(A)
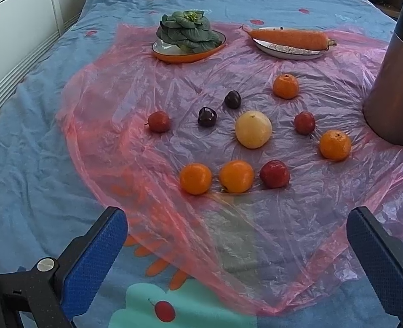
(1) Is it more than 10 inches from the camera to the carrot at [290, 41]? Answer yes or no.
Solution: yes
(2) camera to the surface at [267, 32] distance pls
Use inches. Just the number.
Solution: 20
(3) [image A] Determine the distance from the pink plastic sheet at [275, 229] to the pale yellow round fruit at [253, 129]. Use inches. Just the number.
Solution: 5
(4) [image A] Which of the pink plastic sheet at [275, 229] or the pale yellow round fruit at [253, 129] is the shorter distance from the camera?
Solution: pink plastic sheet
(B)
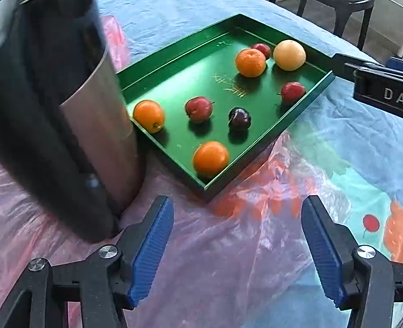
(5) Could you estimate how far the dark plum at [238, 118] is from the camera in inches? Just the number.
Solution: 12
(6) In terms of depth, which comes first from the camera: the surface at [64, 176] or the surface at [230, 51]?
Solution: surface at [64, 176]
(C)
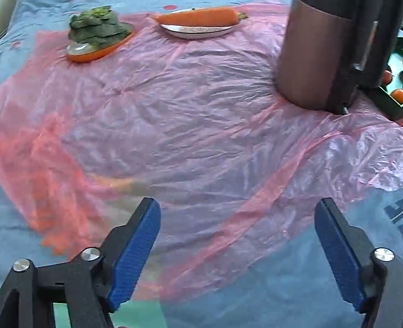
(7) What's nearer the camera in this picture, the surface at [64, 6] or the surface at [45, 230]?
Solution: surface at [45, 230]
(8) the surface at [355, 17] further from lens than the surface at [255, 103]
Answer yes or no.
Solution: no
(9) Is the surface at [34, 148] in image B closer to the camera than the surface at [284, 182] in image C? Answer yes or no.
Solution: yes
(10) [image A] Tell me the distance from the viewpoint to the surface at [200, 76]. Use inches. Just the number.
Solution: 18
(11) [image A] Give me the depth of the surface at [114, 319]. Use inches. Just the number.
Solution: 8
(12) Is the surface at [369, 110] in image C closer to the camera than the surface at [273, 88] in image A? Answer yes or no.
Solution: yes
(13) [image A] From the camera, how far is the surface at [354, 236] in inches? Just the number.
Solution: 4
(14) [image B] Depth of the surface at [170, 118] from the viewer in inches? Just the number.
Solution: 13
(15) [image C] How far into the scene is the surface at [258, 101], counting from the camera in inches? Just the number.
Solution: 14
